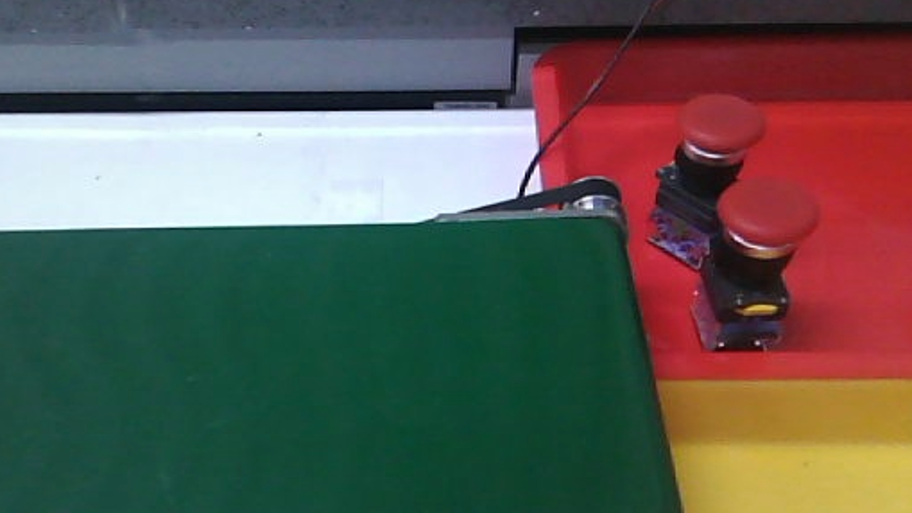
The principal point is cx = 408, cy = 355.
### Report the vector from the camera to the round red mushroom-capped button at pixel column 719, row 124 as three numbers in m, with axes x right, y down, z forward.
(0.137, -0.102, 0.392)

